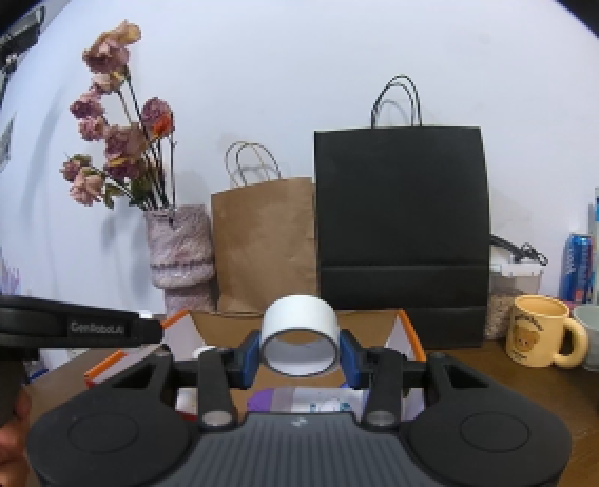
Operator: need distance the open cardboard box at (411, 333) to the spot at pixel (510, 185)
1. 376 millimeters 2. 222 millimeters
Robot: 1. 376 millimeters
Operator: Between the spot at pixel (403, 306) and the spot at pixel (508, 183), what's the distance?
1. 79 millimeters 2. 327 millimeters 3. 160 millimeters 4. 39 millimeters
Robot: 2. 327 millimeters
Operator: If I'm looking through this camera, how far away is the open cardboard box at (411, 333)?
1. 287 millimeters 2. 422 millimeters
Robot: 1. 287 millimeters
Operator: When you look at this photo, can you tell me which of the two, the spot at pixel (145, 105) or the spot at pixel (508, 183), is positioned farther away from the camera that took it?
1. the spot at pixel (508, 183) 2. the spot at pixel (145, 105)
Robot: 1. the spot at pixel (508, 183)
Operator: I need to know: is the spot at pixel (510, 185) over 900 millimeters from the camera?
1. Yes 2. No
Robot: 2. No
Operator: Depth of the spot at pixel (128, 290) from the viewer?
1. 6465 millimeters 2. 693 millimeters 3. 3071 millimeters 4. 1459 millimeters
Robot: 2. 693 millimeters
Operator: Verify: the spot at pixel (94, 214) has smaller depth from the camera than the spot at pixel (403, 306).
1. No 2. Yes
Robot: 1. No
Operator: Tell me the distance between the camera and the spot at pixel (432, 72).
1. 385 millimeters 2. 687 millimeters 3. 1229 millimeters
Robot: 1. 385 millimeters
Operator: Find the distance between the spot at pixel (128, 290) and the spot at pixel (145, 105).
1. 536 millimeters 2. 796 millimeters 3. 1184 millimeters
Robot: 1. 536 millimeters
